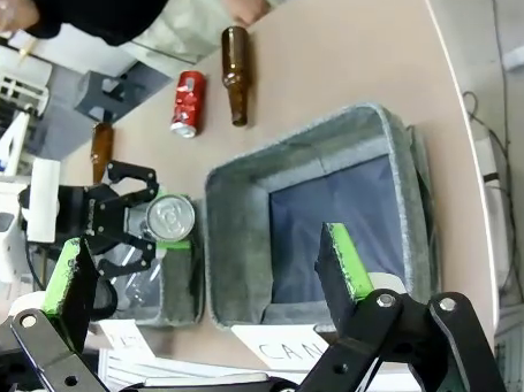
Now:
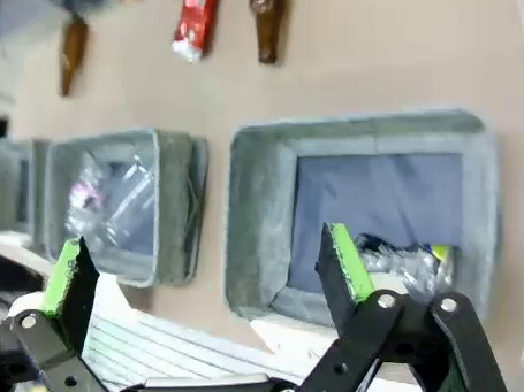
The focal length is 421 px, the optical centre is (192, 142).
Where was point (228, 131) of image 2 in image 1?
hidden
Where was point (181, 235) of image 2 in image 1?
[186, 277]
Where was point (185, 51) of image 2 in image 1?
[181, 130]
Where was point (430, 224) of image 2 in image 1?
[378, 220]
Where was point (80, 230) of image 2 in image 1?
hidden
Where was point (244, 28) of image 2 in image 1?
[225, 103]
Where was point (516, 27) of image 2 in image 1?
[425, 35]
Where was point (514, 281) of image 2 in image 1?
[465, 251]
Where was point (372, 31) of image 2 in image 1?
[315, 79]
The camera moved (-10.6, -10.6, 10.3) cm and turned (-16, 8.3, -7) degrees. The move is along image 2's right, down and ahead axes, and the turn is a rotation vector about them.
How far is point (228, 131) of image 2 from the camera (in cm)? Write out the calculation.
Match in image 1: hidden, so can't triangulate
Estimated depth ≈ 60.4 cm
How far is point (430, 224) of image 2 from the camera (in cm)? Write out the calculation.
Match in image 1: (378, 220)
Lens distortion: too large to triangulate
Estimated depth ≈ 38.9 cm
